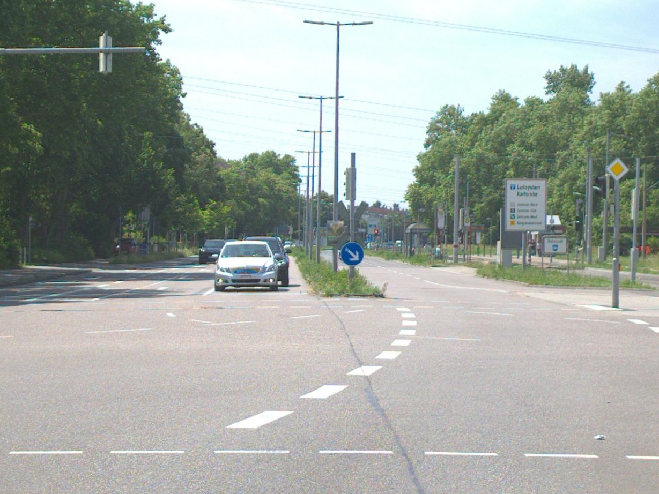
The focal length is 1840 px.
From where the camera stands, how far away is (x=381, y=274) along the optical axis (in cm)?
4594

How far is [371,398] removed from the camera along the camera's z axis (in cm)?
1725

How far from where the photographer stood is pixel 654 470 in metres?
12.1

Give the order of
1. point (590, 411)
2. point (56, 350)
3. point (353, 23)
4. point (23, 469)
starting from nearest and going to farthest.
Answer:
point (23, 469) < point (590, 411) < point (56, 350) < point (353, 23)

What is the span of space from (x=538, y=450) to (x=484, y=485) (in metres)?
2.03

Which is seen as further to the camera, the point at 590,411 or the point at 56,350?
the point at 56,350

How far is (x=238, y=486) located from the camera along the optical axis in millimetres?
11044

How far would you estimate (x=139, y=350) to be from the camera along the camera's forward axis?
2428 centimetres

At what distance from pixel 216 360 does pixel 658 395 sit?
602 cm

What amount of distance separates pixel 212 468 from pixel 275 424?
3.06m

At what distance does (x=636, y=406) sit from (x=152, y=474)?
22.0 ft

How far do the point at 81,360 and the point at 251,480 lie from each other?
11.1 m

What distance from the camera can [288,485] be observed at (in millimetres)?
11052

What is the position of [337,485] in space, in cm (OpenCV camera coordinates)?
(5, 143, 1109)

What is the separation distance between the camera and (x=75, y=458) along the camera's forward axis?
1225 centimetres

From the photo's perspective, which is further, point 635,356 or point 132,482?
point 635,356

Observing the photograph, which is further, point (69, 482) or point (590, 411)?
point (590, 411)

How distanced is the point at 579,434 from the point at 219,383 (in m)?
5.43

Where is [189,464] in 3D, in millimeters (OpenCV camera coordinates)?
(-915, 1406, 11954)

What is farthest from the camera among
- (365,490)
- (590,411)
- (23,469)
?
(590,411)

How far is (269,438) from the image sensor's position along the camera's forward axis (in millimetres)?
13491

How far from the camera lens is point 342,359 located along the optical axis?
2268 centimetres

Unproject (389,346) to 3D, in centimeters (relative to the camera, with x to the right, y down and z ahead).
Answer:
(83, 139, 2575)
